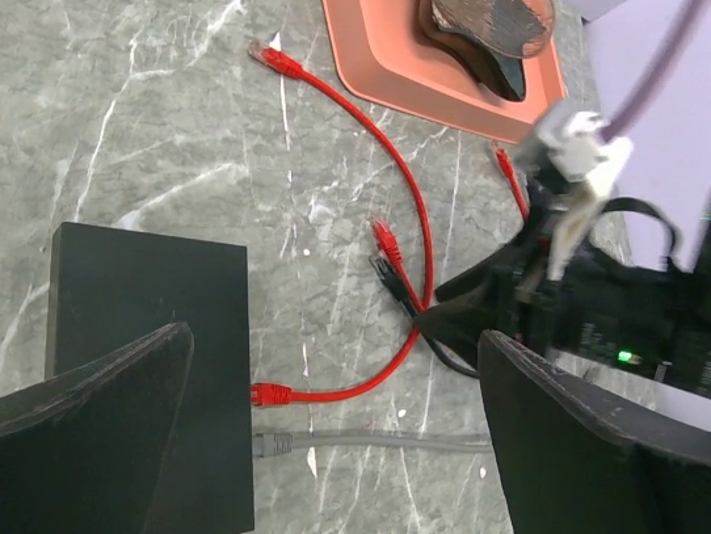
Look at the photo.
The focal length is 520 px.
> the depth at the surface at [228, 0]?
The surface at [228, 0] sits about 37.1 centimetres away.
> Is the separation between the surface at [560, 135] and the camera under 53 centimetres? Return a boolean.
True
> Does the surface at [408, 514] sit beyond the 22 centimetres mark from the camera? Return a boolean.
True
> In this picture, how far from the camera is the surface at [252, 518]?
27.1 centimetres.
